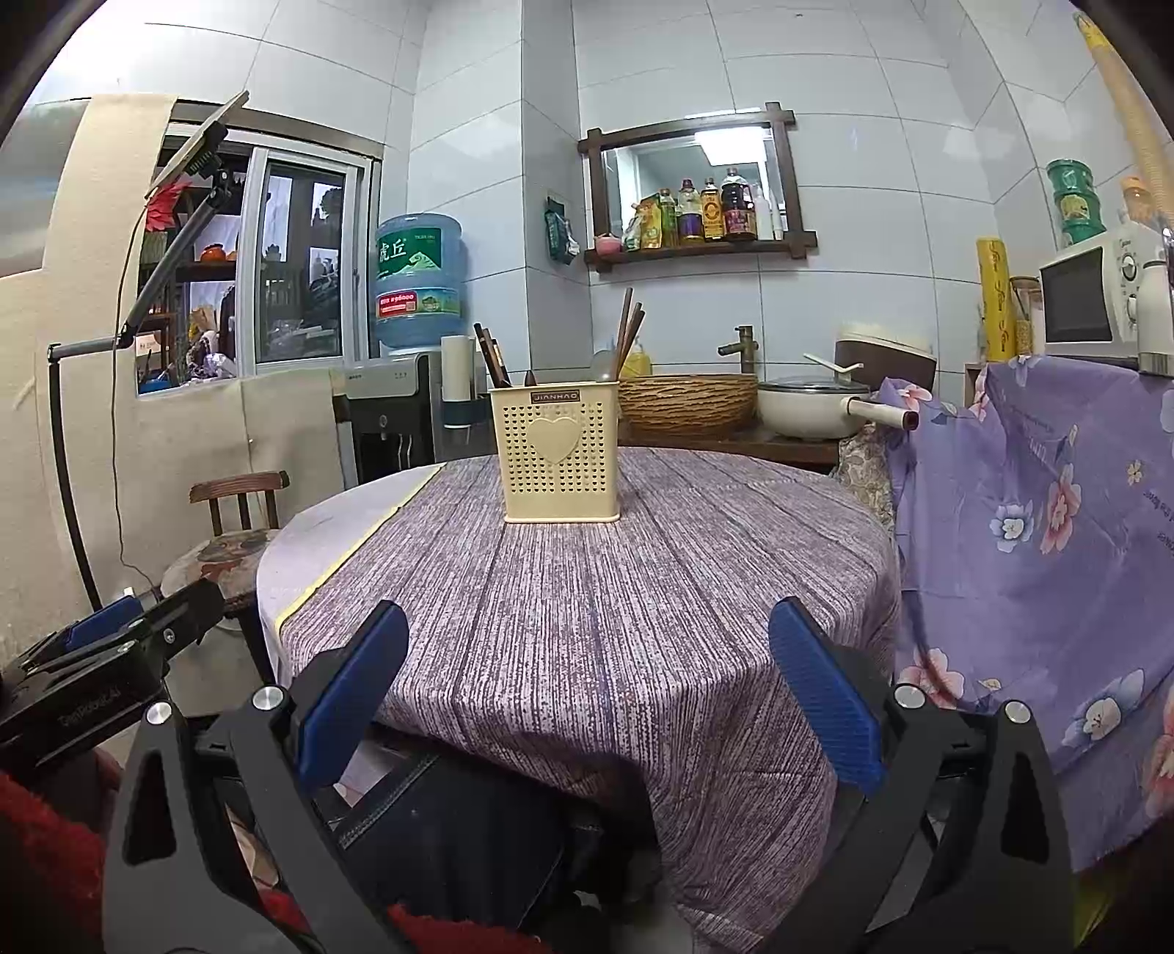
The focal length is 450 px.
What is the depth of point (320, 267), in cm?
110.2
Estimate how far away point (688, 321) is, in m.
1.380
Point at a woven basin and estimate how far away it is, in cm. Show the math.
Pixel: (662, 402)
Edge pixels: (688, 375), (688, 433)
Apparent size = 433 − 375 = 58 px
Physical size ≈ 13.8 cm
Depth = focal length × physical size ÷ apparent size = 450 × 13.8 ÷ 58 = 107.1 cm
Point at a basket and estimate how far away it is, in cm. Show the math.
Pixel: (556, 432)
Edge pixels: (498, 453), (616, 451)
Apparent size = √((616 − 498)² + (453 − 451)²) = 118 px
Physical size ≈ 13.0 cm
Depth = focal length × physical size ÷ apparent size = 450 × 13.0 ÷ 118 = 49.6 cm
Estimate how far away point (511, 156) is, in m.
1.087
